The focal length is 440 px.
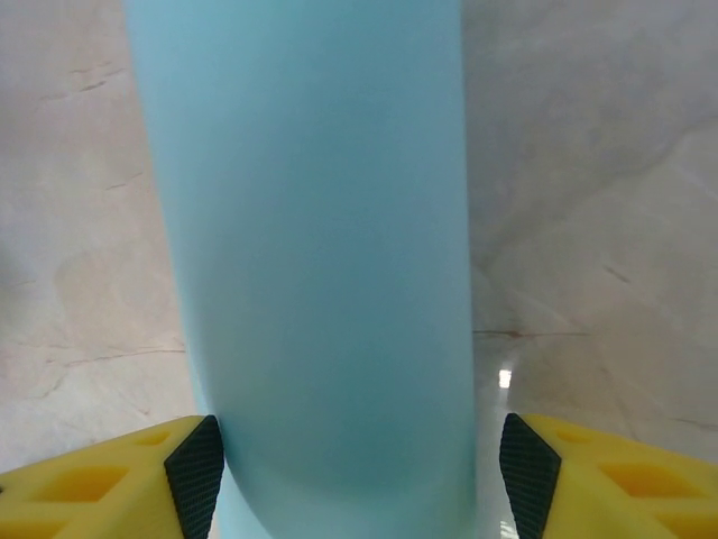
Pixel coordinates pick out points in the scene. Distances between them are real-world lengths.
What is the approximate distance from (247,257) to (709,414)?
0.096 meters

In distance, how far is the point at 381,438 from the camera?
9.2 centimetres

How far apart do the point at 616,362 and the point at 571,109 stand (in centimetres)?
5.1

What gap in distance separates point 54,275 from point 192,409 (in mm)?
68

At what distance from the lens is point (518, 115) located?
82mm

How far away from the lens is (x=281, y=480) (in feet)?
0.315

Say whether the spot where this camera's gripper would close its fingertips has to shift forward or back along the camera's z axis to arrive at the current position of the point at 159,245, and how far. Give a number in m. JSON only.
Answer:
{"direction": "forward", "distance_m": 0.036}

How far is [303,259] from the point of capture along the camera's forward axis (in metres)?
0.085

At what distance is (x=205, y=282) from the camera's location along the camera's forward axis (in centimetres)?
9.6

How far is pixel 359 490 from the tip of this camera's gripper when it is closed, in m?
0.012

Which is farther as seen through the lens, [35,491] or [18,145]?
[18,145]

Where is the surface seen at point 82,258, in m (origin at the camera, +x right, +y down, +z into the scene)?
(-0.089, -0.004, 0.144)

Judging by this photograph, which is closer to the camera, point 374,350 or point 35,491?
point 35,491

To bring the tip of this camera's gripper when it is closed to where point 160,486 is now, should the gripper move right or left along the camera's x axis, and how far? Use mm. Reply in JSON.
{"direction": "left", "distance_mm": 32}

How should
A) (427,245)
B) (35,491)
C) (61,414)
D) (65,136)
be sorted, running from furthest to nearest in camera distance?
1. (61,414)
2. (65,136)
3. (427,245)
4. (35,491)

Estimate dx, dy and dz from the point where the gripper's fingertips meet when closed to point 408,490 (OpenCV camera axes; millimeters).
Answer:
(11, 13, 3)

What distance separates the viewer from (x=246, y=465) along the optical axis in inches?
3.88

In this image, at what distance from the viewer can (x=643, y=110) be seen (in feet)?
0.245

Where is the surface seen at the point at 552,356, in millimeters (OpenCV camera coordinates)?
(42, 18, 94)

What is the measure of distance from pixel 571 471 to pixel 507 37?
74 millimetres

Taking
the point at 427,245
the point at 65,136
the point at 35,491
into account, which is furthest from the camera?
the point at 65,136

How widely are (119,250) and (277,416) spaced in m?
0.080

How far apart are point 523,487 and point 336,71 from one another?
84mm

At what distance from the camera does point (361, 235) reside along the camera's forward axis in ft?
0.273

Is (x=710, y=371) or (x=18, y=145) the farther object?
(x=18, y=145)

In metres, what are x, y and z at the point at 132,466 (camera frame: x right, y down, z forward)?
(-0.035, 0.031, 0.070)

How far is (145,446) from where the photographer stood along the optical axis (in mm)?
76
